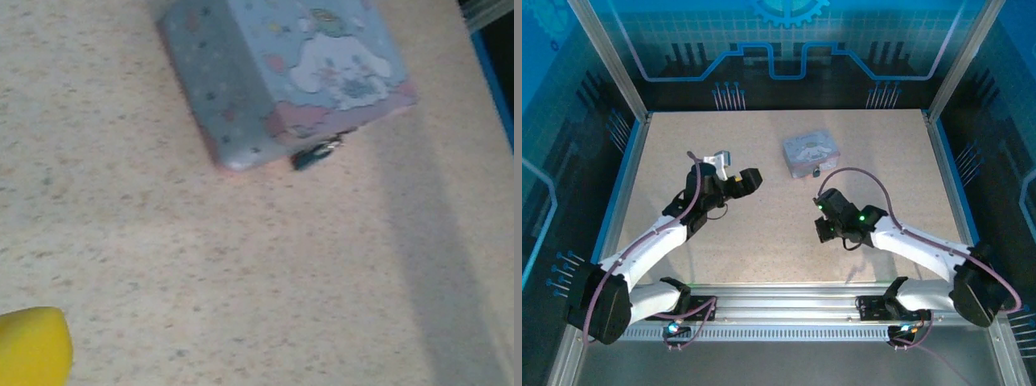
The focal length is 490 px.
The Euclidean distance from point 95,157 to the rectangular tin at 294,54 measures 0.137m.
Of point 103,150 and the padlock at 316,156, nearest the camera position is point 103,150.
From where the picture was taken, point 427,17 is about 0.664m away.
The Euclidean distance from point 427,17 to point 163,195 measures 0.529m.
